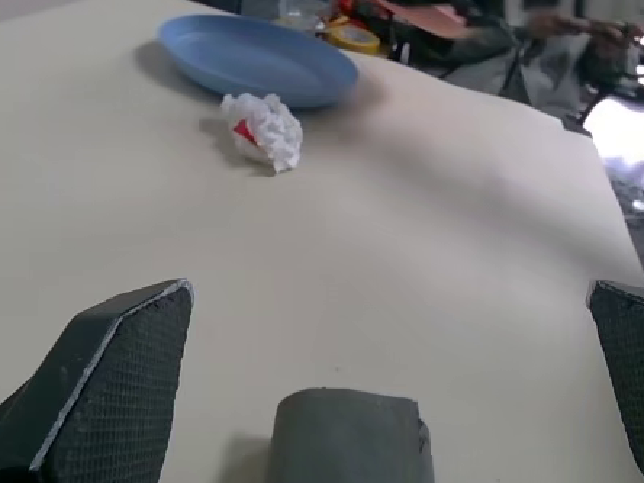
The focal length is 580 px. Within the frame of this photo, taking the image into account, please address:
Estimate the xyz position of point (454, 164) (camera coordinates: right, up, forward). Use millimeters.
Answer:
(113, 66, 488)

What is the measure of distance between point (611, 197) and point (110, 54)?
465mm

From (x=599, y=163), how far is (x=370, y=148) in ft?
0.876

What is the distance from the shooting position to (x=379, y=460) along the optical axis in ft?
0.612

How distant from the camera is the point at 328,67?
581 mm

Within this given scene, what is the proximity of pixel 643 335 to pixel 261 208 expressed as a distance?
0.978 ft

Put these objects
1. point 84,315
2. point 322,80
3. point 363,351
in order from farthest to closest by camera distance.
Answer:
point 322,80, point 363,351, point 84,315

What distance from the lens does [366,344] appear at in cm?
28.2

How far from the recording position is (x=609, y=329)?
9.0cm

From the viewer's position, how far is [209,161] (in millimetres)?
399

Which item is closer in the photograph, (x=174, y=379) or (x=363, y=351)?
(x=174, y=379)

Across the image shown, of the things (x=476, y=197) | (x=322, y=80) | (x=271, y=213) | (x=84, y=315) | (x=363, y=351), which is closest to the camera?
(x=84, y=315)

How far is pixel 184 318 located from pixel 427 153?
0.421 meters

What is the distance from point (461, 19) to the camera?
1.375ft

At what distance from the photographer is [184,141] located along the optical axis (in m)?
0.415

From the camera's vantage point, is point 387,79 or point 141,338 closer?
point 141,338

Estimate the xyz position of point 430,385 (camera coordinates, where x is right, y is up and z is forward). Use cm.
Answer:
(5.1, -6.8, 26.8)

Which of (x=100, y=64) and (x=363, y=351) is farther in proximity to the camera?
(x=100, y=64)

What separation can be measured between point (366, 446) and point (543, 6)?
0.334 m

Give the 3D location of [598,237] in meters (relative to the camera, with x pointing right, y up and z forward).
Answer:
(0.214, 0.003, 0.437)

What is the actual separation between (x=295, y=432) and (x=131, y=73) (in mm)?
394

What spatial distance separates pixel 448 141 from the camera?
0.530 m

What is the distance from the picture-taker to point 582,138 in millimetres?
636
